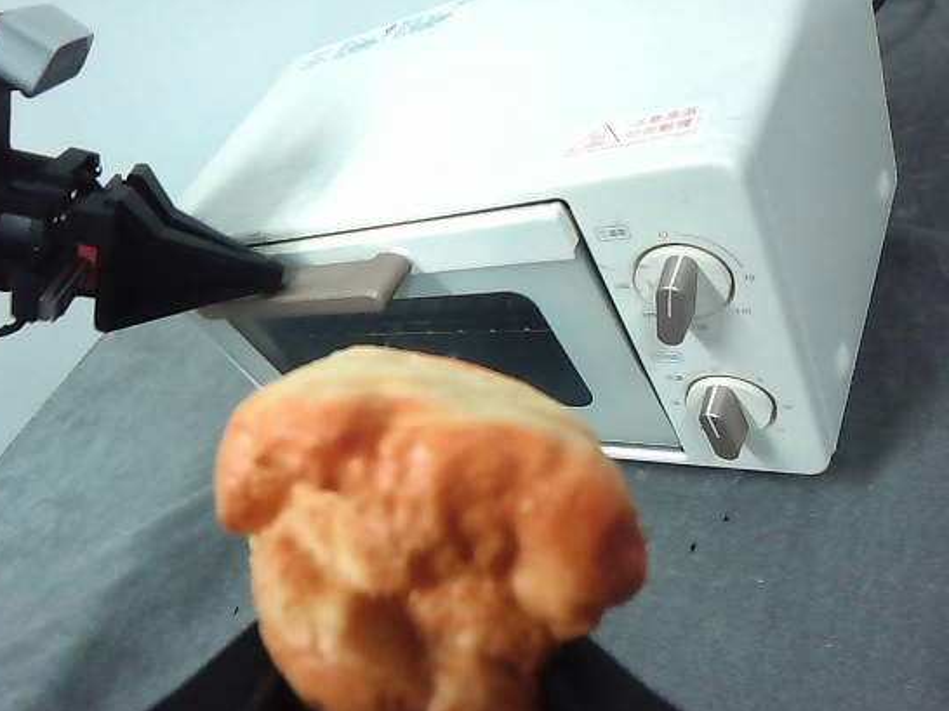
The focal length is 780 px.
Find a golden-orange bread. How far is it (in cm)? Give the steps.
Location: (418, 550)
Endpoints: (227, 431), (558, 642)
Apparent size = sqrt((558 - 227)^2 + (642 - 431)^2) = 393 px
Physical size ≈ 4.3 cm
Depth = focal length * physical size / apparent size = 780 * 4.3 / 393 = 8.5 cm
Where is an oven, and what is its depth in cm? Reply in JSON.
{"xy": [567, 223], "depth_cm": 30.2}
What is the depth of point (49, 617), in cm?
64.0
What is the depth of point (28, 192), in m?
0.359
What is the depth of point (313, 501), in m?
0.083
